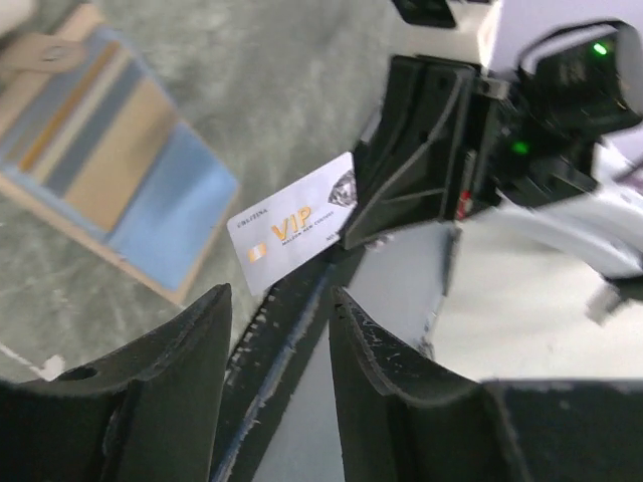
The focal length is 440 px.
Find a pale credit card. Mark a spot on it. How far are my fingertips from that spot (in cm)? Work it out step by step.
Where the fingertips would meet: pixel (279, 294), depth ≈ 14.9 cm
Pale credit card: pixel (284, 230), depth ≈ 24.6 cm
Ahead = object depth − fingertip depth = 24.6 − 14.9 = 9.7 cm
Right of the fingertips ≈ -0.1 cm
Down from the fingertips ≈ -2.5 cm
Distance = √(ahead² + right² + down²) = √(9.7² + (-0.1)² + (-2.5)²) = 10.0 cm
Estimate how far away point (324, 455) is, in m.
0.551
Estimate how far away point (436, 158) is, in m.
0.281
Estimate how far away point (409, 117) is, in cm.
27.0
